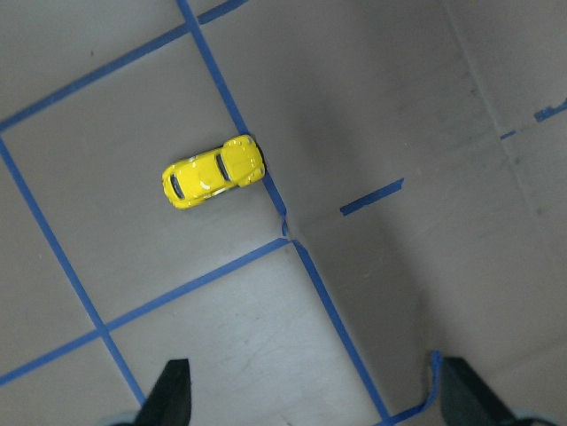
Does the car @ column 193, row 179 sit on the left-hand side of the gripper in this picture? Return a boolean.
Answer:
True
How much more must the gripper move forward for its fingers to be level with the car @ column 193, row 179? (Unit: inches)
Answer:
10 in
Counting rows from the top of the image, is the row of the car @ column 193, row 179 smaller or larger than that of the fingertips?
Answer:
Smaller
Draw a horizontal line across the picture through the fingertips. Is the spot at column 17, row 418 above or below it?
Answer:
Below
